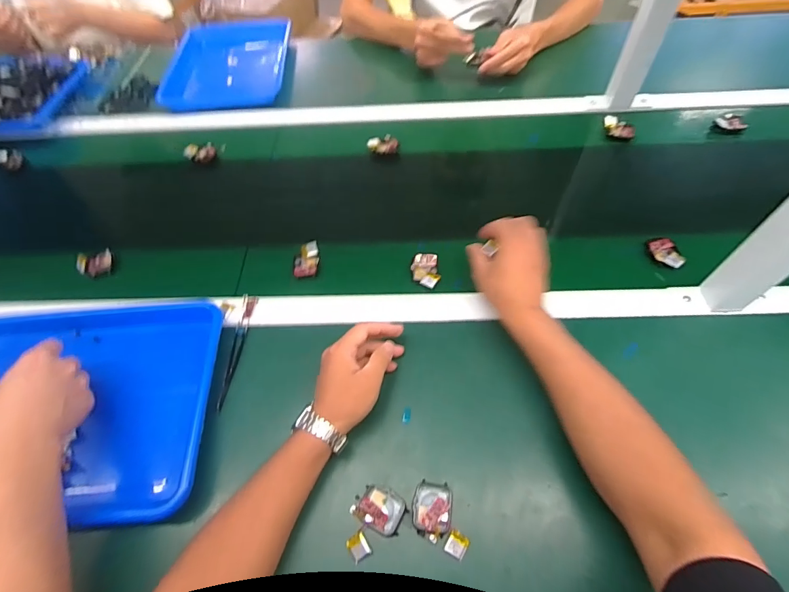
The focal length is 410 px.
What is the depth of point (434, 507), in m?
0.407
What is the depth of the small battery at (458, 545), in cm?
39.7
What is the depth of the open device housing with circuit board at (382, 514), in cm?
41.5
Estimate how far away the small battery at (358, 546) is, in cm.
40.1
